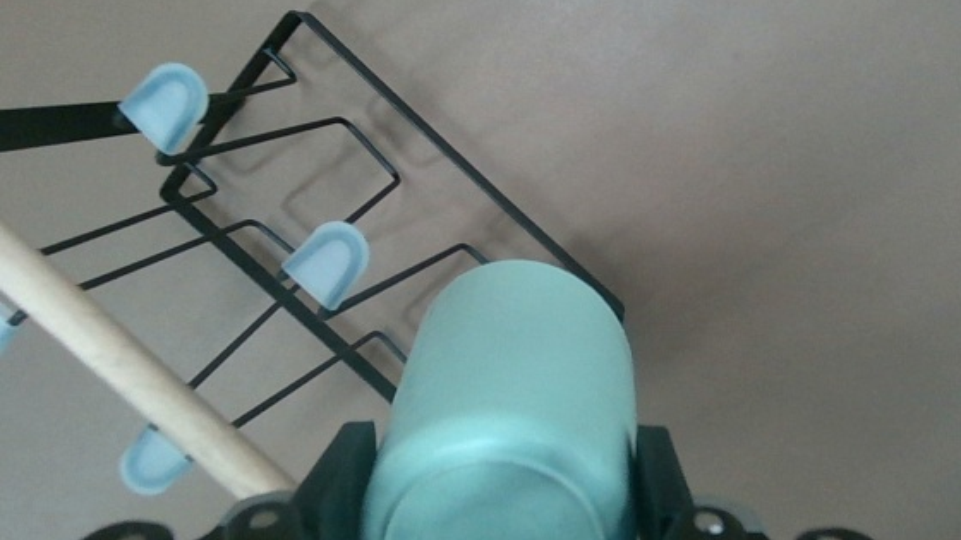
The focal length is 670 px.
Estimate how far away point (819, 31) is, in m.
0.302
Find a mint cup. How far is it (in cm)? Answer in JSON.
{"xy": [501, 460], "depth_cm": 12.8}
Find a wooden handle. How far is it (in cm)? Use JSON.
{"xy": [120, 342], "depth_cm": 19.3}
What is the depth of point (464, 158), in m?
0.339
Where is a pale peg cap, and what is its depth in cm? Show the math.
Location: (323, 258)
Opposite edges: (304, 291), (361, 234)
Size in the image = √((361 - 304)² + (291 - 234)²) = 81 px
Real size ≈ 2.4 cm
Depth = focal length × real size / size in the image = 670 × 2.4 / 81 = 19.9 cm
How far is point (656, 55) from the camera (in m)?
0.314
